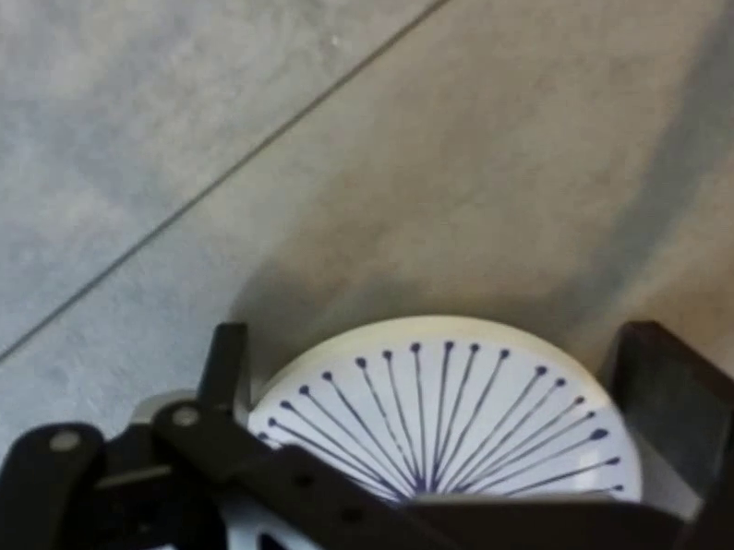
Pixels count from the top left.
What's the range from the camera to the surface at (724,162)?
Approx. 14.8 cm.
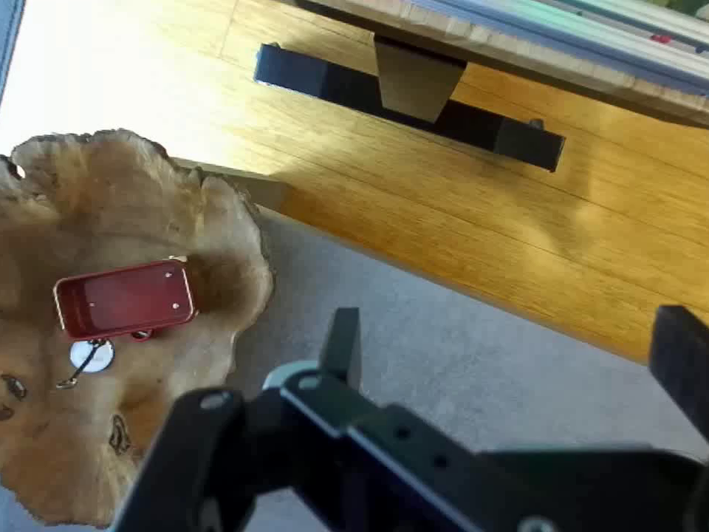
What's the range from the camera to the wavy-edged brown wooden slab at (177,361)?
Approx. 41.9 cm.
